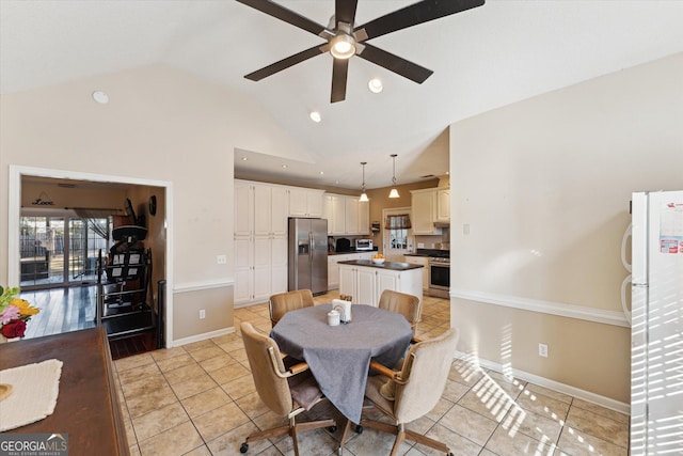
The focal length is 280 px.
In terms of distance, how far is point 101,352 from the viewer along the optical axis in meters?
1.42

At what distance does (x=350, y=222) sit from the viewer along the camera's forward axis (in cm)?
744

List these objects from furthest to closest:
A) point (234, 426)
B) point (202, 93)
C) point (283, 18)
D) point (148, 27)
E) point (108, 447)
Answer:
point (202, 93), point (148, 27), point (234, 426), point (283, 18), point (108, 447)

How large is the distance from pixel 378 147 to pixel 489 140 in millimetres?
1728

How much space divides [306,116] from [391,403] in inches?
146

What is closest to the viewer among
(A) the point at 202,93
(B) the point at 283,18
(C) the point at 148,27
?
(B) the point at 283,18

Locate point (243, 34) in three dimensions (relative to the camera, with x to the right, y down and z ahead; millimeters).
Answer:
(-1024, -2025, 2908)

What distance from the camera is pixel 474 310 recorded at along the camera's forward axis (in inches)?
124

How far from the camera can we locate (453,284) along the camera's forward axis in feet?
11.0

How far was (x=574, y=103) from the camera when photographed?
2.50 metres

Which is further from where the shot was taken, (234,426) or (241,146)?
(241,146)

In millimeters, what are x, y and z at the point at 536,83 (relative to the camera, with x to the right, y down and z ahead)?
(1828, -1352, 2604)

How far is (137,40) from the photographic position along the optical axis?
271cm

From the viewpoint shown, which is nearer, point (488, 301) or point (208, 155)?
point (488, 301)

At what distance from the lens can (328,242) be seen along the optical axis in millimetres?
7008

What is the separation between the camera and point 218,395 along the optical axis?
2.57 metres

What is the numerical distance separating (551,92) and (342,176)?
13.7 feet

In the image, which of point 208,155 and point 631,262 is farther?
point 208,155

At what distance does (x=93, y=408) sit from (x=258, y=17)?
124 inches

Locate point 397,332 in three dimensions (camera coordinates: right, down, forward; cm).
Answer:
(42, 79, 209)

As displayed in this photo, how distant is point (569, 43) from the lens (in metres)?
2.21

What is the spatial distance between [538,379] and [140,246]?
6550 millimetres

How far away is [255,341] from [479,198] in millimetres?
2708
